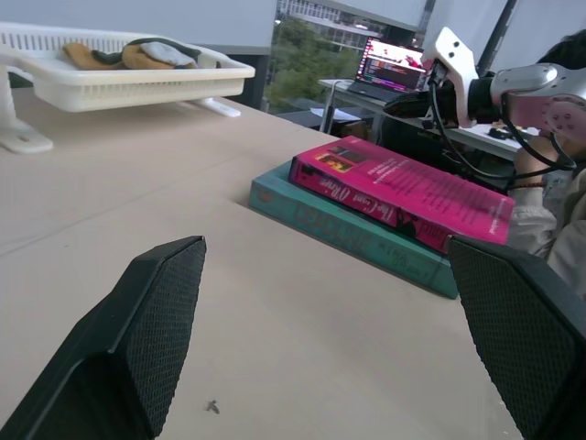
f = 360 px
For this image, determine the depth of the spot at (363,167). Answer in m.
Somewhere near 0.425 m.
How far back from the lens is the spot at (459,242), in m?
Looks like 0.093 m.
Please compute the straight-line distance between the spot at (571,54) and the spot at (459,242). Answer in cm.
Around 38.7 cm.
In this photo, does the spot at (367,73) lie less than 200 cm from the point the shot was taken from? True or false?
true
